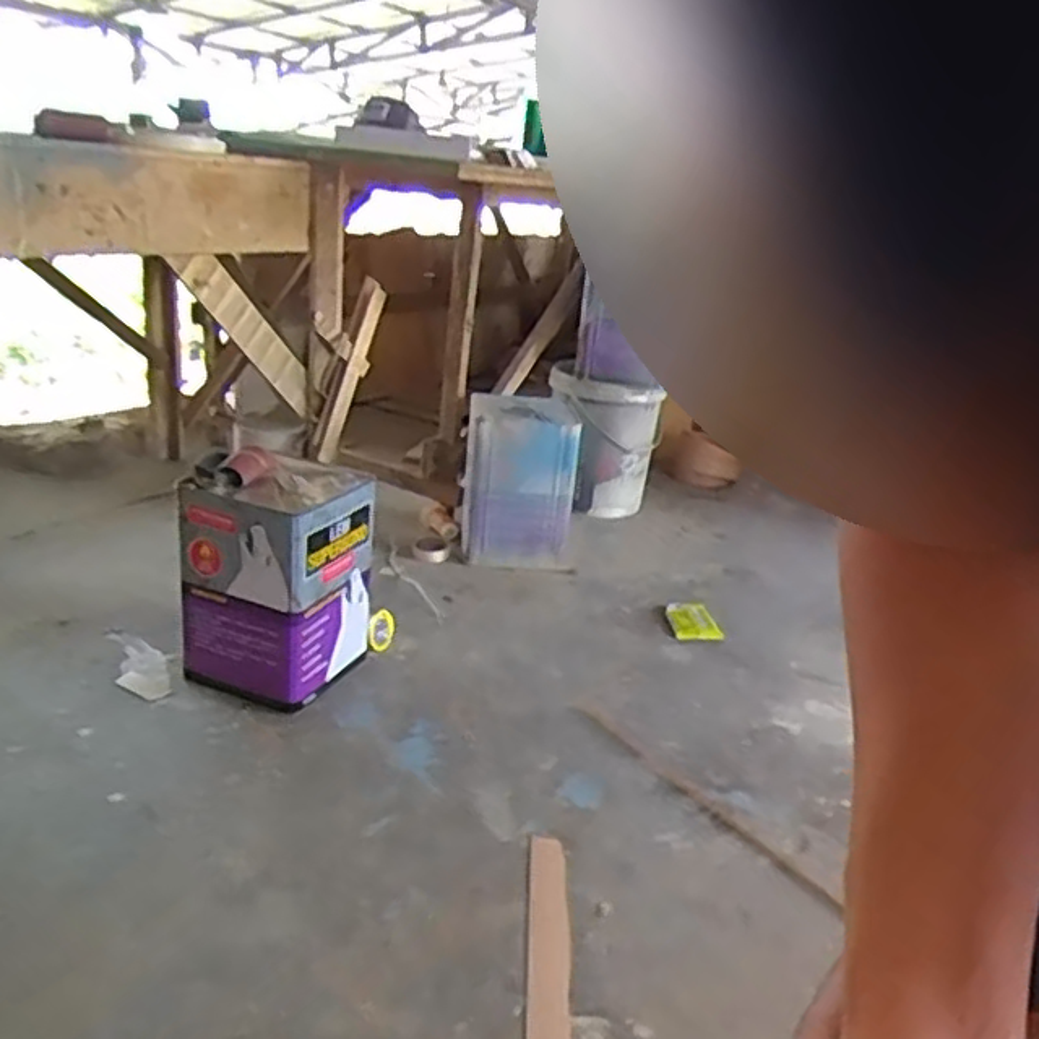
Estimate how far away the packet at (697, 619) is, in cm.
190.3
